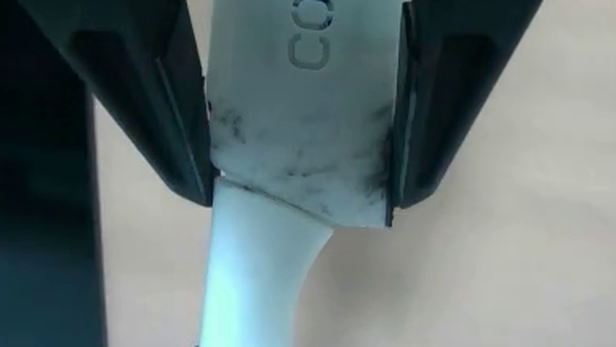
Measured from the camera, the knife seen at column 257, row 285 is 11.8 centimetres away.
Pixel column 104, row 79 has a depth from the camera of 9.0 centimetres.
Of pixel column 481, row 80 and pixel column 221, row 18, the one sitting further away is pixel column 221, row 18.
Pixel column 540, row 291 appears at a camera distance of 31.0 centimetres.
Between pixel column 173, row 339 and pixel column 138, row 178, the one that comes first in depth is pixel column 138, row 178.
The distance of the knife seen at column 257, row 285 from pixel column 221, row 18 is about 6.0 centimetres.
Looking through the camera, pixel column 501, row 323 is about 32.5 centimetres away.
